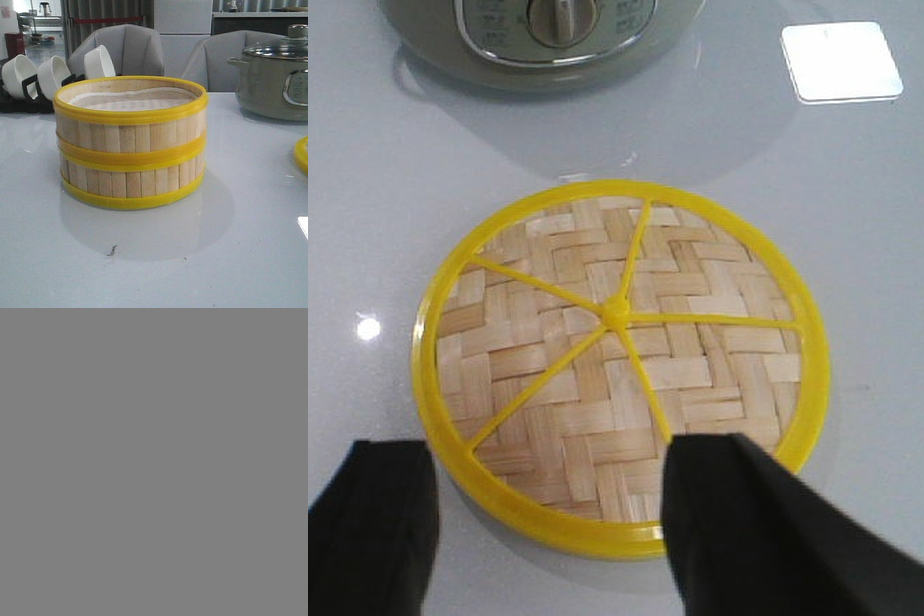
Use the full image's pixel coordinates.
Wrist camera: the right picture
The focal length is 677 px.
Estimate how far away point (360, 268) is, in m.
0.42
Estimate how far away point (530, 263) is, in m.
0.38
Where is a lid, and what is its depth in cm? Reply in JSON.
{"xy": [620, 359], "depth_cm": 34.1}
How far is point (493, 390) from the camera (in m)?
0.35
